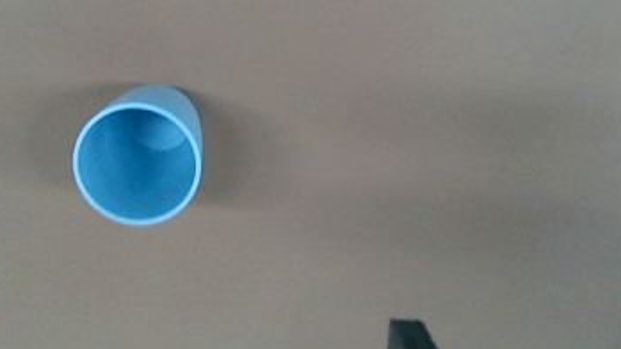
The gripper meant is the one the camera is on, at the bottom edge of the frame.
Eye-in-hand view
[request] To center the gripper on the light blue cup near (136,161), go left or right? Answer in JSON.
[reply] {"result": "left"}
[request] Depth of the light blue cup near (136,161) from the viewer, in millimeters? Answer in JSON.
[reply] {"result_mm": 506}
